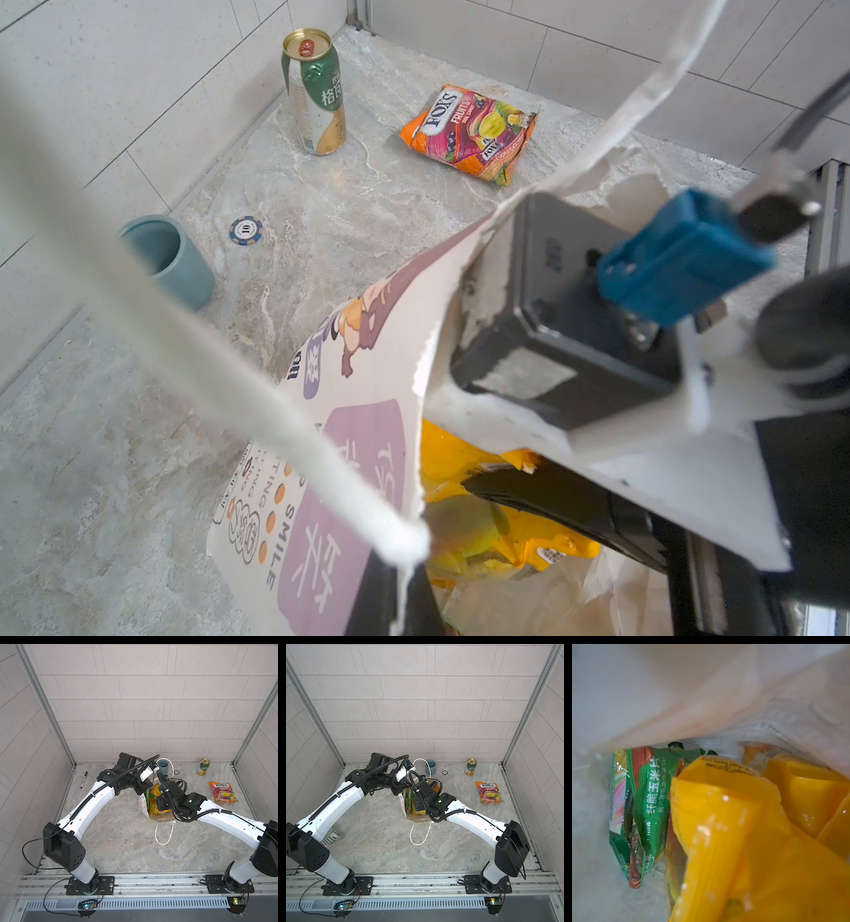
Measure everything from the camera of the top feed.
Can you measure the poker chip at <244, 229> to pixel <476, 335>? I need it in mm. 456 millimetres.
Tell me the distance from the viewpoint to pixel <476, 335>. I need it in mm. 80 millimetres.
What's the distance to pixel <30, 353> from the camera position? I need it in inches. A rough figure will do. 14 inches.
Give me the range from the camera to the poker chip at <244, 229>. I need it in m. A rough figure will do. 0.45 metres.
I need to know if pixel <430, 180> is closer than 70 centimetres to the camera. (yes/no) Yes.
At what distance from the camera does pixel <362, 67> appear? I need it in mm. 607 millimetres.
